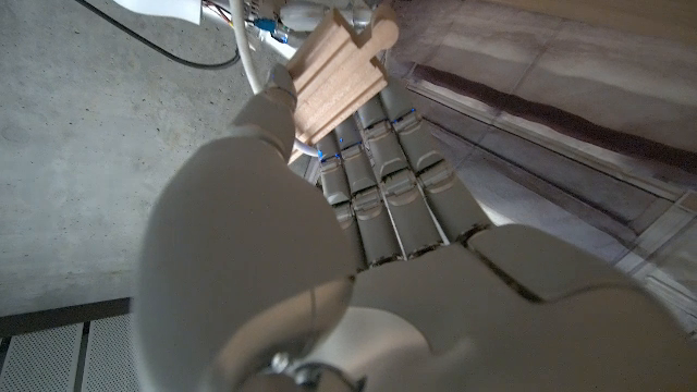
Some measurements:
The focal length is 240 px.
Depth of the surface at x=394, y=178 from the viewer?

11.0 cm

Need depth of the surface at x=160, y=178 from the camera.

89.8 cm

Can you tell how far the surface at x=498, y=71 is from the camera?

55.0 cm

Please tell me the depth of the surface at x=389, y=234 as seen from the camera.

10.8 cm

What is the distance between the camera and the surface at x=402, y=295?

6.2 cm

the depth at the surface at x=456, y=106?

61.1 cm

